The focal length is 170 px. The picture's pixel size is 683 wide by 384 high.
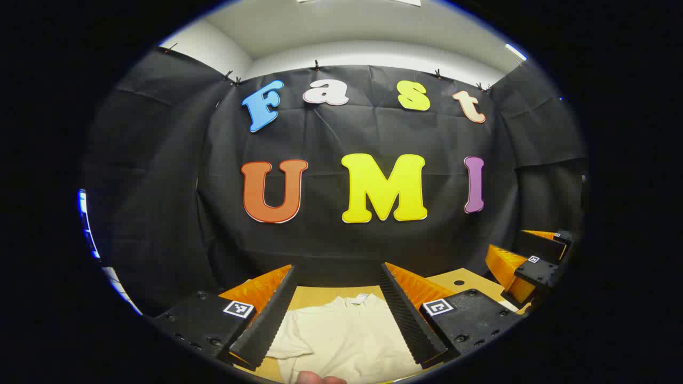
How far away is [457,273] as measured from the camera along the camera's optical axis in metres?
0.623

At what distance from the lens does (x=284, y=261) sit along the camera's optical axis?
2.159 feet

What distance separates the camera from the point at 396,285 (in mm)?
100

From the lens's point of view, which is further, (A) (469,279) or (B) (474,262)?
(B) (474,262)

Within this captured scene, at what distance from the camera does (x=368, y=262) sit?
65.4cm

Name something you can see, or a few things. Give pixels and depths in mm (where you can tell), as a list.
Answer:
- table [459, 280]: 561 mm
- cream garment [347, 336]

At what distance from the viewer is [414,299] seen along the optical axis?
0.262 ft

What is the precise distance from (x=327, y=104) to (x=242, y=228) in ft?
2.476

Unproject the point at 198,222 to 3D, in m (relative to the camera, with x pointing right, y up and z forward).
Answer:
(-0.684, -0.151, 0.605)

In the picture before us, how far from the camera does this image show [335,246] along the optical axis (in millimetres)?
658

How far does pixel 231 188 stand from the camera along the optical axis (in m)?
0.665

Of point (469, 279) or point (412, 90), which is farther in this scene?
point (412, 90)

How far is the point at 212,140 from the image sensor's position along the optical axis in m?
0.647

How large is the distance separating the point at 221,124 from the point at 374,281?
1.156 metres

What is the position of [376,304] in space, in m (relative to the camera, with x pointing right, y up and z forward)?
(0.134, -0.455, 0.493)

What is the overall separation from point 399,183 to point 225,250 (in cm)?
87.6

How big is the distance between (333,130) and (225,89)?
78.2 centimetres
